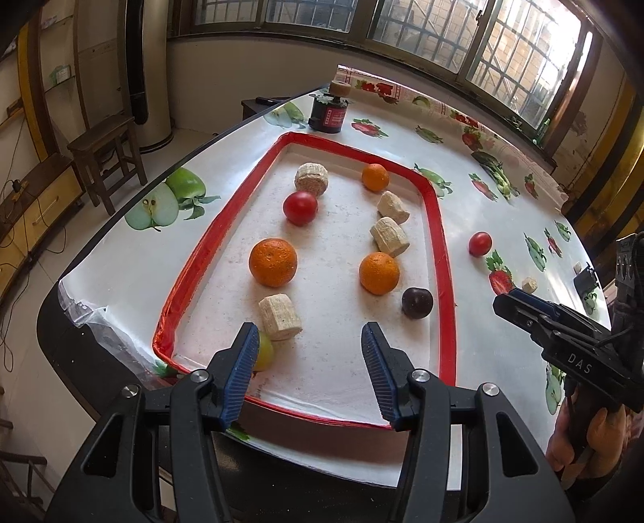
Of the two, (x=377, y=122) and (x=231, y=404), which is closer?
(x=231, y=404)

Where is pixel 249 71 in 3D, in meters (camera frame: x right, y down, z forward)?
(-0.388, -1.245, 1.218)

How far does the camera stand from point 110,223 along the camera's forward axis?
17.9cm

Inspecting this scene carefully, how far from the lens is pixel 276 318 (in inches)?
6.04

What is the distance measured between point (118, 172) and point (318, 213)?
178.1cm

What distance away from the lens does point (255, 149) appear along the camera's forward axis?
29.9cm

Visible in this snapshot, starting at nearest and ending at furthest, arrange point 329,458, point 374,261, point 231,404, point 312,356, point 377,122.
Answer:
point 231,404 → point 329,458 → point 312,356 → point 374,261 → point 377,122

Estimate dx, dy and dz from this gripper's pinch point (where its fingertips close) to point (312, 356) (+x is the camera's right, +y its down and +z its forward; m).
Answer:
(0.003, 0.031, 0.038)

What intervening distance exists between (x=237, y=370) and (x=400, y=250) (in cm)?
18.8

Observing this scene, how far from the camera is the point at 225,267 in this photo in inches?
7.69

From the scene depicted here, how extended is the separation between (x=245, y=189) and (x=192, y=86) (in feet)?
6.197

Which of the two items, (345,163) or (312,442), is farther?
(345,163)

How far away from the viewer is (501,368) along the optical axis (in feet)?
0.610

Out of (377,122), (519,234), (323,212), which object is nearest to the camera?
(323,212)

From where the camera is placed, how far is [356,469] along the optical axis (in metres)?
0.122

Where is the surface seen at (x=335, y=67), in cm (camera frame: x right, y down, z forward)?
(15.1, -111.2, 107.8)

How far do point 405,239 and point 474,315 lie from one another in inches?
4.60

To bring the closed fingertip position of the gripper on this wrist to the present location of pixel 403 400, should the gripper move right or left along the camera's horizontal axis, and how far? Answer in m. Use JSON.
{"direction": "right", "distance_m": 0.031}

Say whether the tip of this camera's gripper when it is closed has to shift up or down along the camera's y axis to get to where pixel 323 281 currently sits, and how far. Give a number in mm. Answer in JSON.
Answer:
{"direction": "up", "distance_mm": 20}

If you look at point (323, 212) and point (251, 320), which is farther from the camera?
point (323, 212)

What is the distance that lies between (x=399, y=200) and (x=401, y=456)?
24.0cm

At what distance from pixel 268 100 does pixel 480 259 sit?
1240 mm

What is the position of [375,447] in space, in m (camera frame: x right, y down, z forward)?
(0.047, 0.129, 0.134)

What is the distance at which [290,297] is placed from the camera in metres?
0.191

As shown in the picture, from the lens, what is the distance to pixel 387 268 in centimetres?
19.0

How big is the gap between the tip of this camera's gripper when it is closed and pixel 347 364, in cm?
6.1

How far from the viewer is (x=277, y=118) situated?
0.351 m
